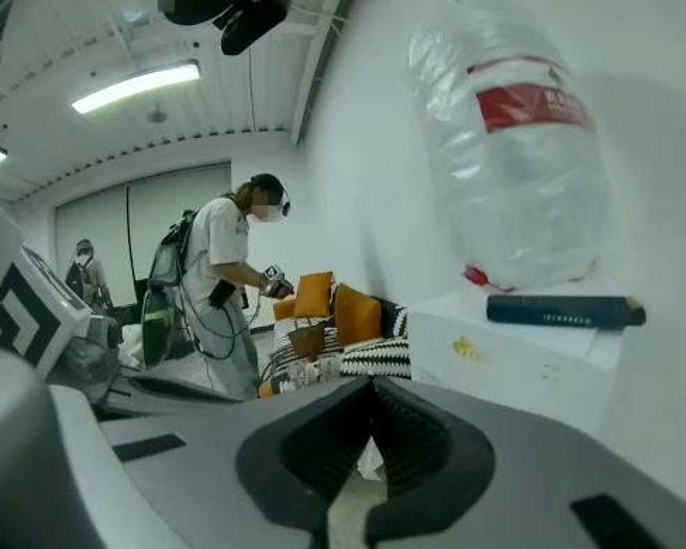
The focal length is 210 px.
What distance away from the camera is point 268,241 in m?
2.722

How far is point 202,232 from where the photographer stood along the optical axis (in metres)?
0.889

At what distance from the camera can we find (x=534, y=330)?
15.2 centimetres

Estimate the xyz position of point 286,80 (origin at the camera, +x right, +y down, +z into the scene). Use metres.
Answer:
(-0.668, -2.005, 1.762)

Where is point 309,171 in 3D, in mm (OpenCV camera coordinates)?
(-451, -1293, 2528)

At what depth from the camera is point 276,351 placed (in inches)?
55.06

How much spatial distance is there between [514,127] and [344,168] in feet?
4.705

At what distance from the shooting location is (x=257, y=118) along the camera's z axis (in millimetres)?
2341

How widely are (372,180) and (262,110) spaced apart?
7.221 ft

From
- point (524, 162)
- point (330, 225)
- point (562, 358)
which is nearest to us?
point (562, 358)

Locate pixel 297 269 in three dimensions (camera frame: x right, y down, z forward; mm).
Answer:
(-590, -63, 2785)

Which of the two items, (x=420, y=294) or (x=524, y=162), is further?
(x=420, y=294)

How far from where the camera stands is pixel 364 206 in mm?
1237

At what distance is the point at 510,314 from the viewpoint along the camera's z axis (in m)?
0.178

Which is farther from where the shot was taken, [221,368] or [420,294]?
[221,368]

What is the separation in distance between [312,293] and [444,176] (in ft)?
6.308

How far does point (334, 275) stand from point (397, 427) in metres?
2.127

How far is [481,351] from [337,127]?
177.8cm

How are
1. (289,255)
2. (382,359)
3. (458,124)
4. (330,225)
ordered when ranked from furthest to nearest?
1. (289,255)
2. (330,225)
3. (382,359)
4. (458,124)

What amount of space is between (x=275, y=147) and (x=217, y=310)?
2.626 meters

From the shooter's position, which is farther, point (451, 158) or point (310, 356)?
point (310, 356)

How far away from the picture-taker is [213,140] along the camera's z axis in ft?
8.247

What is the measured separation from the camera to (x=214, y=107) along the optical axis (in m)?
1.933
